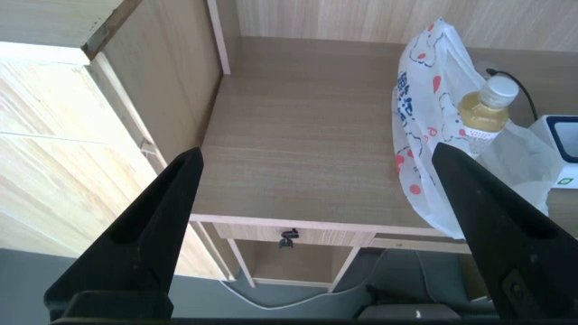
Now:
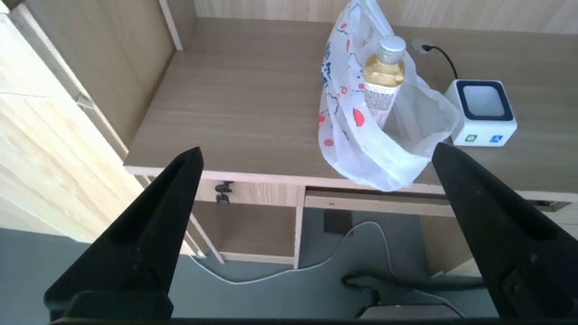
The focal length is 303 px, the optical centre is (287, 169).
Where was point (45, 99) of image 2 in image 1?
[105, 146]
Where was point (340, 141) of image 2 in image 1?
[429, 188]
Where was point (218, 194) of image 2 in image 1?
[283, 239]
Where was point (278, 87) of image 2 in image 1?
[340, 118]
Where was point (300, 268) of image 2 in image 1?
[334, 292]
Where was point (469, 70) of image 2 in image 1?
[545, 99]
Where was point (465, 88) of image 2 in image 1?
[557, 125]
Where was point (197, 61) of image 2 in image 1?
[248, 87]
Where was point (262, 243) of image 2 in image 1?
[297, 268]
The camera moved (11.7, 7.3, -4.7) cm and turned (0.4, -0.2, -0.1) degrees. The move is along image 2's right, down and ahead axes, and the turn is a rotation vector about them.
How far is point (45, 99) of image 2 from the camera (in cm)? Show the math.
Match in image 1: (105, 146)
Lens distortion: small
Corrected for the turn = (105, 146) rotated by (-0.4, 0.2, 0.1) degrees = (107, 148)
Shift in x = 107 − 45 = 62 px
Pixels from centre = 107 − 287 = -180 px
Depth = (focal length × move right − pixels from centre × move ahead) ÷ shift = (303 × 11.7 − (-180) × (-4.7)) ÷ 62 = (3545.1 − 846) ÷ 62 = 2699.1 ÷ 62 = 43.5 cm
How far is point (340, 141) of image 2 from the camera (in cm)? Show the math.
Match in image 1: (429, 188)
Lens distortion: small
Corrected for the turn = (429, 188) rotated by (-0.4, 0.2, 0.1) degrees = (430, 190)
Shift in x = 430 − 340 = 90 px
Pixels from centre = 430 − 287 = 143 px
Depth = (focal length × move right − pixels from centre × move ahead) ÷ shift = (303 × 11.7 − 143 × (-4.7)) ÷ 90 = (3545.1 − (-672.1)) ÷ 90 = 4217.2 ÷ 90 = 46.9 cm
